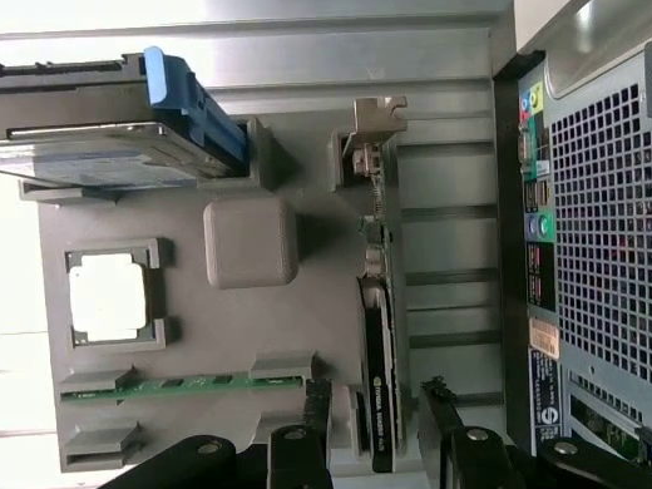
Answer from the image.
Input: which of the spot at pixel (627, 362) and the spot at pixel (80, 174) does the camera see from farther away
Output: The spot at pixel (80, 174)
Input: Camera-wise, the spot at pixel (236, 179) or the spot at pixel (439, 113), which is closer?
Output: The spot at pixel (236, 179)
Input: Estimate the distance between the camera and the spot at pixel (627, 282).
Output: 184 mm
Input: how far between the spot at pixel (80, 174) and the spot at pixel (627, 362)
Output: 246 mm
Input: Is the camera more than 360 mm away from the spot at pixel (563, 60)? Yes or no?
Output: No
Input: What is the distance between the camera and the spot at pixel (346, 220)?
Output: 301 mm
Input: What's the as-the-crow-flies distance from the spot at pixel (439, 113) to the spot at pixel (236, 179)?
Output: 133 mm
